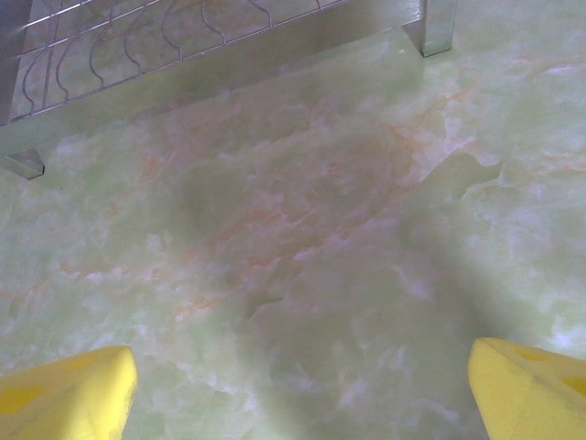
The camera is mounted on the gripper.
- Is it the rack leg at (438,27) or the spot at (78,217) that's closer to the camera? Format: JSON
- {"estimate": "rack leg at (438,27)"}
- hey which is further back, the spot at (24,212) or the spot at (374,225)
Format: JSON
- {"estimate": "spot at (24,212)"}
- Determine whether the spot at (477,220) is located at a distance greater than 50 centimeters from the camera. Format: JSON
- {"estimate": false}
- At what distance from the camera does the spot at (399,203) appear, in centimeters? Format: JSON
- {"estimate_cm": 23.3}
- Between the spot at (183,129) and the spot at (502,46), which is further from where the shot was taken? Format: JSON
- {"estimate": "spot at (183,129)"}
